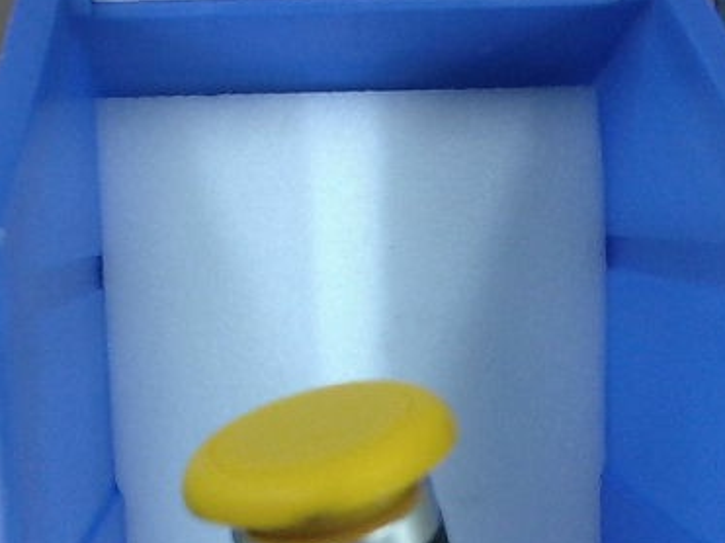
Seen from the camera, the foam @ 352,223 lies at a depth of 31 centimetres.
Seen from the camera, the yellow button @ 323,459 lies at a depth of 14 centimetres.
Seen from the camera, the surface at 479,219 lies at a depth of 32 centimetres.
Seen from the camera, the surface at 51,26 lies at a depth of 25 centimetres.
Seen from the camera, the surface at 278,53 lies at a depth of 29 centimetres.
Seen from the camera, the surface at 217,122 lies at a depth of 31 centimetres.
